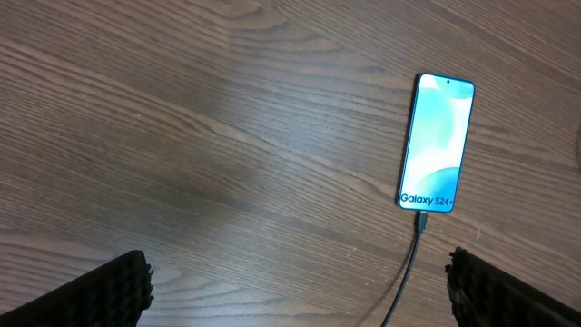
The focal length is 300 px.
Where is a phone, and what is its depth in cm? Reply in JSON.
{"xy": [437, 143], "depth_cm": 34.2}
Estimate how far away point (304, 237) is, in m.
0.331
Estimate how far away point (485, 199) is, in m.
0.374
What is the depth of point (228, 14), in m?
0.290
